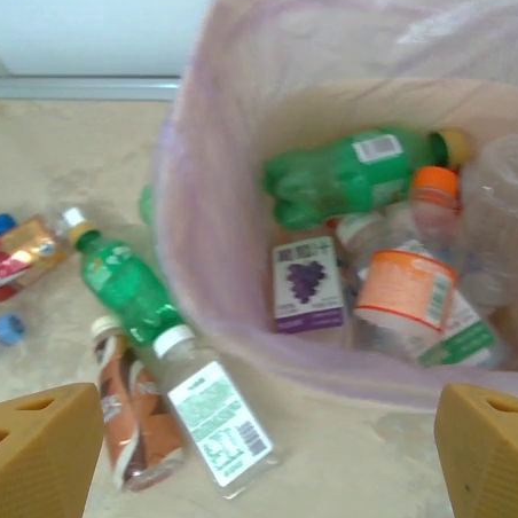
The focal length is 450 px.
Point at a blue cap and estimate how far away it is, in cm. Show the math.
Pixel: (9, 329)
Opposite edges: (8, 314), (8, 345)
Size in the image = 345 - 314 = 31 px
True size ≈ 3.1 cm
Distance from the camera = focal length · true size / size in the image = 450 · 3.1 / 31 = 45.0 cm
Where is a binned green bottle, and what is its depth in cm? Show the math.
Pixel: (361, 172)
Opposite edges: (274, 197), (467, 140)
Size in the image = √((467 - 274)² + (197 - 140)²) = 201 px
True size ≈ 15.9 cm
Distance from the camera = focal length · true size / size in the image = 450 · 15.9 / 201 = 35.6 cm
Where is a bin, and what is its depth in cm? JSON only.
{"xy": [309, 55], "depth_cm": 31.2}
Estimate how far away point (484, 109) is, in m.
0.339
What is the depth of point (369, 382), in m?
0.148
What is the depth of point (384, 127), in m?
0.350
